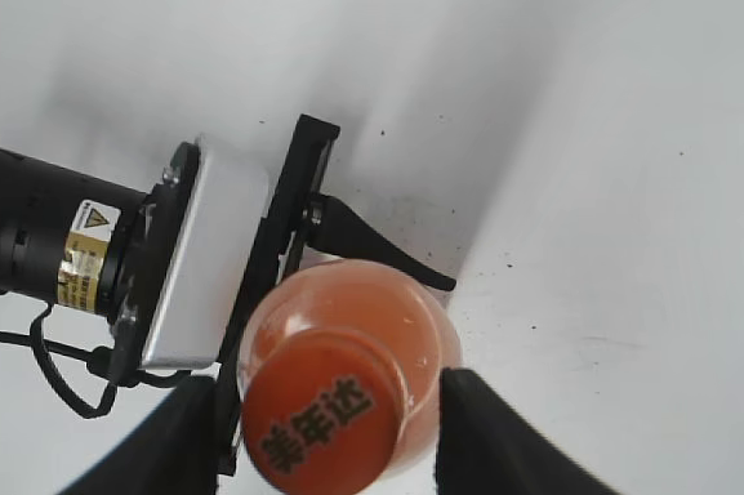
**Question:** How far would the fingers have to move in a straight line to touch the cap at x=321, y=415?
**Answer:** The fingertips are 0.013m from the cap at x=321, y=415.

